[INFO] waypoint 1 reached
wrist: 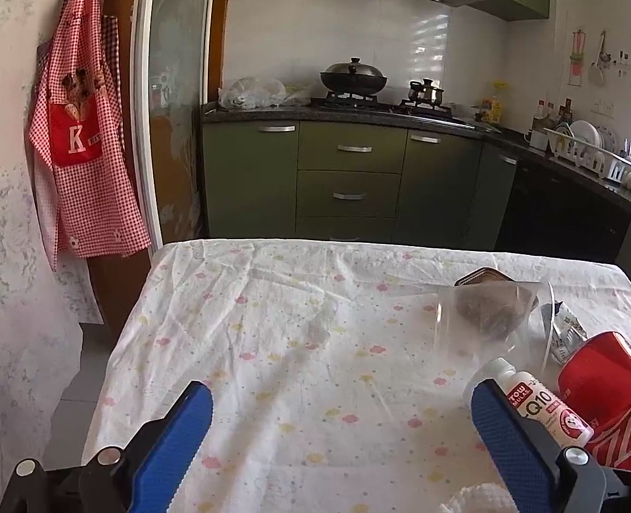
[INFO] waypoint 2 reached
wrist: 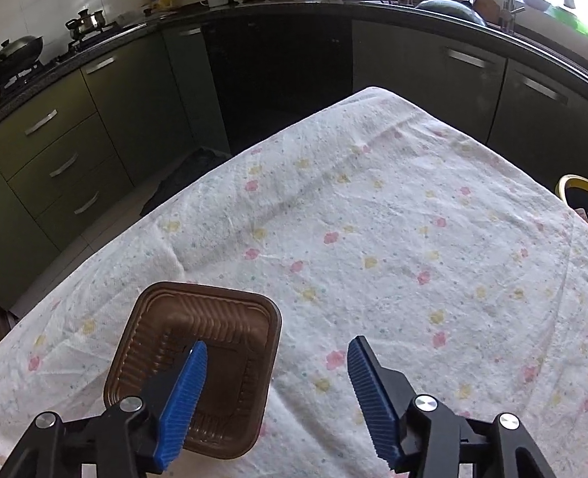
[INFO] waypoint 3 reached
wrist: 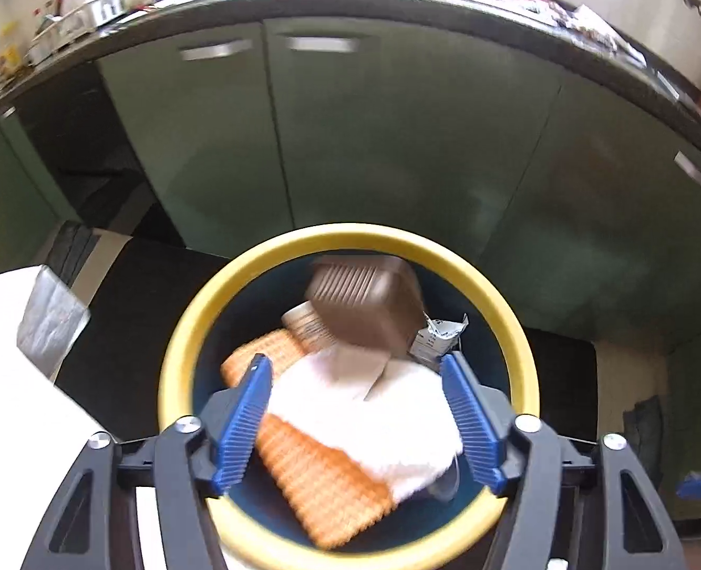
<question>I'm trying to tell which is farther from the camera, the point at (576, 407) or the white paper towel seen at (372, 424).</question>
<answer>The point at (576, 407), by depth.</answer>
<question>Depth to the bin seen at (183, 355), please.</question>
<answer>Roughly 18.3 cm.</answer>
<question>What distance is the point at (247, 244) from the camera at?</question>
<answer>82.3 cm, roughly.</answer>
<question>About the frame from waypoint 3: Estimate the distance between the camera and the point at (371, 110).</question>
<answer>It's about 41.3 cm away.</answer>
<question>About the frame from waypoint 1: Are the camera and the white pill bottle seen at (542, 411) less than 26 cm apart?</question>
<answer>Yes</answer>
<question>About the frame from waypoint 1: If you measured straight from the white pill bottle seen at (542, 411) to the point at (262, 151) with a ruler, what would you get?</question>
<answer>That's roughly 136.5 cm.</answer>
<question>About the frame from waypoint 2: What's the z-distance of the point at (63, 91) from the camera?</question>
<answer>Roughly 79.7 cm from the viewpoint.</answer>
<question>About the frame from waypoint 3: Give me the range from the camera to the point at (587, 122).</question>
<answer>Estimated at 31.1 cm.</answer>
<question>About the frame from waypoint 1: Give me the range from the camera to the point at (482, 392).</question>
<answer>Maybe 9.2 cm.</answer>
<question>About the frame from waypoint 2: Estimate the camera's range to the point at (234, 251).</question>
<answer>It's 17.2 cm away.</answer>
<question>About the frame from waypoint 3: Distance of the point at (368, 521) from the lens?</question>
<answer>13.6 cm.</answer>
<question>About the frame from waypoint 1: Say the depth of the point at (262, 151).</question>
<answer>134.9 cm, roughly.</answer>
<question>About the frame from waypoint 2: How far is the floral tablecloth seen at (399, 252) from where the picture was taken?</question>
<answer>17.3 cm or so.</answer>
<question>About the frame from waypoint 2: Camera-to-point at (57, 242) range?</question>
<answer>It's 101.2 cm away.</answer>
